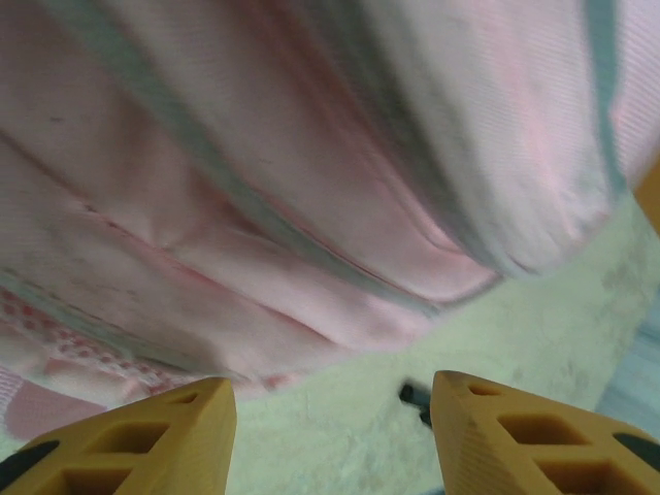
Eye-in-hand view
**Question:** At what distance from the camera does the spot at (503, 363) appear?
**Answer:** I'd estimate 36.5 cm.

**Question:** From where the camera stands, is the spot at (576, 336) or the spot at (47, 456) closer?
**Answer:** The spot at (47, 456) is in front.

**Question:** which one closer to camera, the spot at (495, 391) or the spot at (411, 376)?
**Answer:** The spot at (495, 391) is closer.

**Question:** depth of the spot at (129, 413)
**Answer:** Estimated at 7.4 cm.

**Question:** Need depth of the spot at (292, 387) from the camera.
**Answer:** Roughly 22.2 cm.

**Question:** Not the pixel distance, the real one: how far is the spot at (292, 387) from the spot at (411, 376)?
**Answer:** The distance is about 10.4 cm.

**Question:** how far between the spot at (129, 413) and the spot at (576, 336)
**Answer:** Best guess: 50.0 cm.

